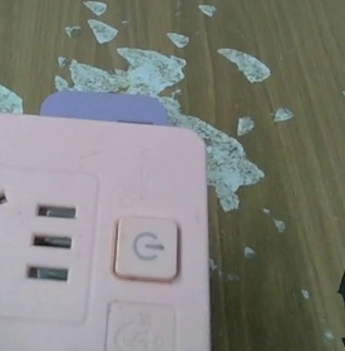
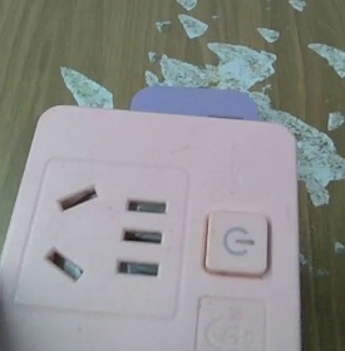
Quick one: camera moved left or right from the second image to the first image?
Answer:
right
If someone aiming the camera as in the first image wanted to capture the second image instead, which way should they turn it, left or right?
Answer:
left
